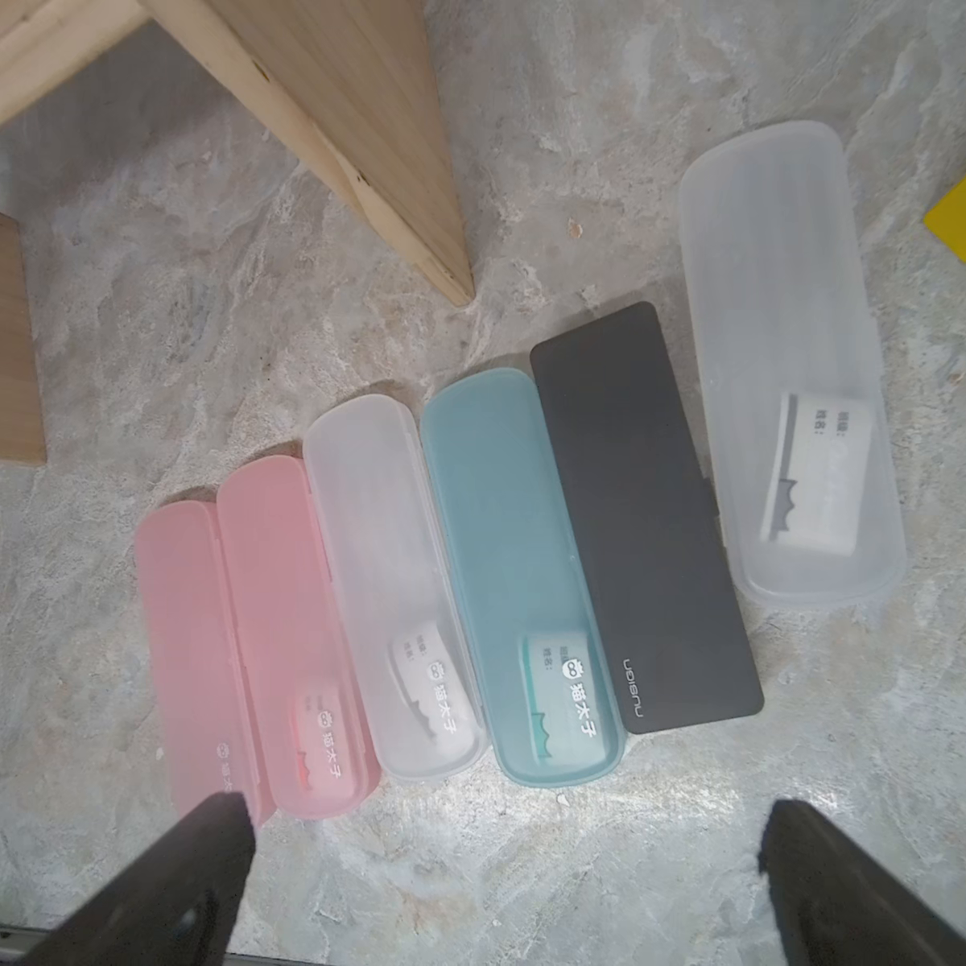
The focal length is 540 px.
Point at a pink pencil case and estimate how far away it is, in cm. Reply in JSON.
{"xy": [315, 739], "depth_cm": 36.1}
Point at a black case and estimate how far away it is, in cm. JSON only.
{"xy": [637, 491], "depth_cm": 27.7}
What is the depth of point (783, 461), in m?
0.272
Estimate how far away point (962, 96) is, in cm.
25.2
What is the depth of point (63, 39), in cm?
14.4
